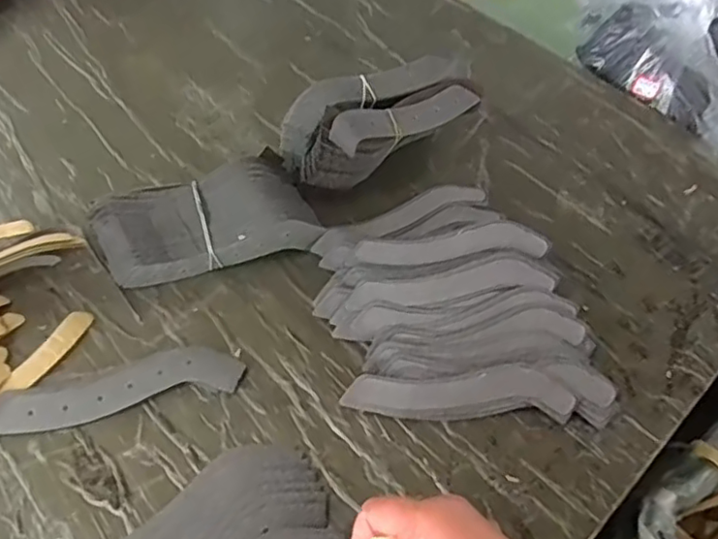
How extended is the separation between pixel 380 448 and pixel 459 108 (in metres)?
0.30

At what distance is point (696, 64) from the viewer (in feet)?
2.28

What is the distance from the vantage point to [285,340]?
0.47m

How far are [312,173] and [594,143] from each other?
300mm

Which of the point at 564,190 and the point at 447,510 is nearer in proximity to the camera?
the point at 447,510

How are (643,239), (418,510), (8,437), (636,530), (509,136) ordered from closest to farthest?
(418,510) < (8,437) < (636,530) < (643,239) < (509,136)

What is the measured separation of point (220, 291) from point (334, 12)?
0.41 m

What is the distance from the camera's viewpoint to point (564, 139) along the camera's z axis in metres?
0.64

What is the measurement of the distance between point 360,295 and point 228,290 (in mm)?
106

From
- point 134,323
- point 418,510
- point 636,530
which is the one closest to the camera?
point 418,510

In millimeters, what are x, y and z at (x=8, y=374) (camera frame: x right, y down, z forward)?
(-243, 73, 424)

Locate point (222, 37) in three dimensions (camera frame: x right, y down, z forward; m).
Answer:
(-0.152, -0.259, 0.694)

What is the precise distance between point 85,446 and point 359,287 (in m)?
0.22

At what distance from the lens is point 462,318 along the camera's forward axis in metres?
0.48

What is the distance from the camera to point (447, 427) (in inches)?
17.39

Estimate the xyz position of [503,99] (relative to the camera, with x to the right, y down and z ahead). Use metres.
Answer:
(0.153, -0.181, 0.679)

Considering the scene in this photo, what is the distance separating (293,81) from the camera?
657mm

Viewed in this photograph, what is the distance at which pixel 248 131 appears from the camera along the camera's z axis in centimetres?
61.0

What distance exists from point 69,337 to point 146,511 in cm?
14.2

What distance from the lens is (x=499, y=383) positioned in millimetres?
446

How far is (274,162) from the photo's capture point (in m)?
0.55

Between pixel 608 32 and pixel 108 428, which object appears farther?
pixel 608 32
